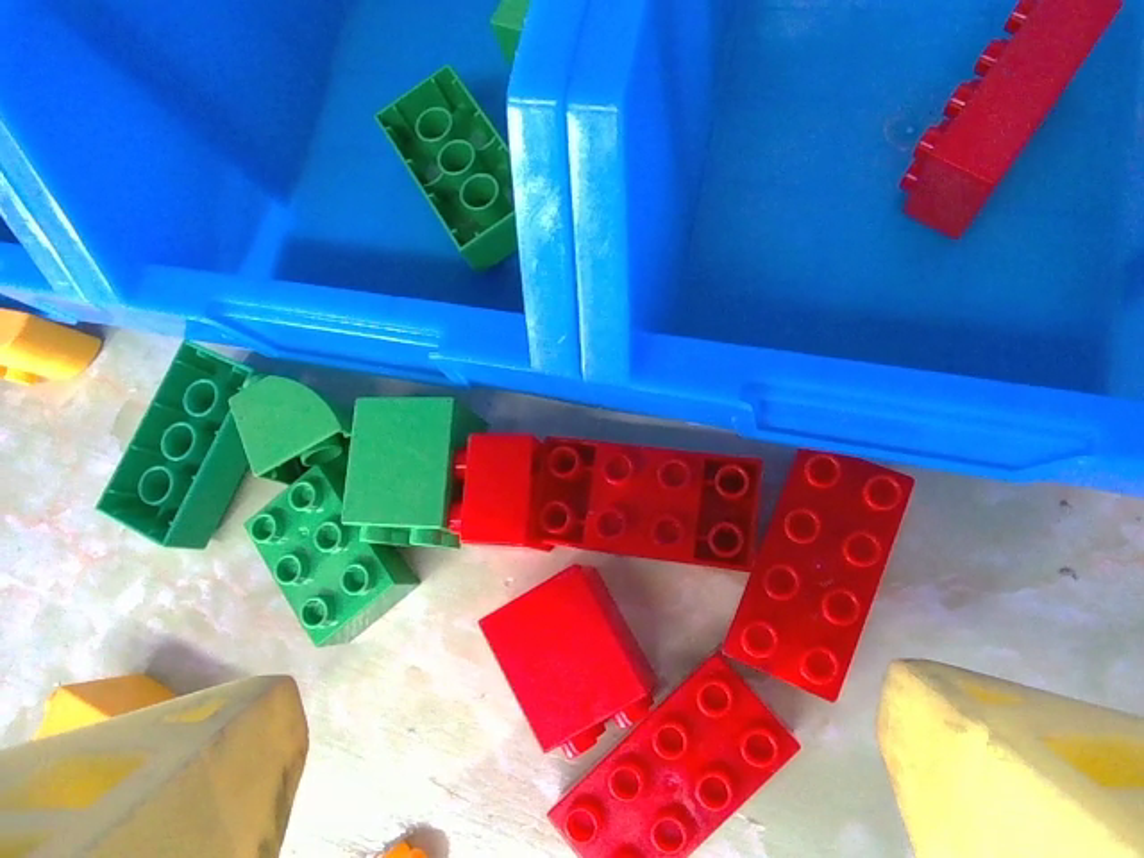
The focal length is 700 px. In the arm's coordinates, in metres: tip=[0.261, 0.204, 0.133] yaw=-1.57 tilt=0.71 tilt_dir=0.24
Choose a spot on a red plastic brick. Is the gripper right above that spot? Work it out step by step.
Red plastic brick: pixel (819, 563)
Going straight down, the gripper lands at: (673, 651)
Gap right in the image: about 0.042 m
Gap up in the image: about 0.022 m
Image right, in the arm's axes = (cos(yaw), sin(yaw)) = (cos(-1.57), sin(-1.57)) = (0.001, -1.000)
Image up, in the arm's axes = (-sin(yaw), cos(yaw)) = (1.000, 0.001)
Move = gap right * image right + gap up * image up = 0.042 * (0.001, -1.000) + 0.022 * (1.000, 0.001) = (0.022, -0.042) m
Goal = tip + move = (0.261, 0.204) + (0.022, -0.042) = (0.283, 0.162) m
Distance to move = sqrt(0.022^2 + (-0.042)^2) = 0.047 m
Lined up (within 0.02 m)? 0.047 >= 0.02, so no
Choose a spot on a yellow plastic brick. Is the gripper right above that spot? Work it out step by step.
Yellow plastic brick: pixel (81, 705)
Going straight down, the gripper lands at: (673, 651)
Gap right in the image: about -0.174 m
Gap up in the image: about -0.013 m
Image right, in the arm's axes = (cos(yaw), sin(yaw)) = (cos(-1.57), sin(-1.57)) = (0.001, -1.000)
Image up, in the arm's axes = (-sin(yaw), cos(yaw)) = (1.000, 0.001)
Move = gap right * image right + gap up * image up = -0.174 * (0.001, -1.000) + (-0.013) * (1.000, 0.001) = (-0.013, 0.174) m
Goal = tip + move = (0.261, 0.204) + (-0.013, 0.174) = (0.248, 0.378) m
Distance to move = sqrt((-0.013)^2 + 0.174^2) = 0.174 m
Lined up (within 0.02 m)? 0.174 >= 0.02, so no
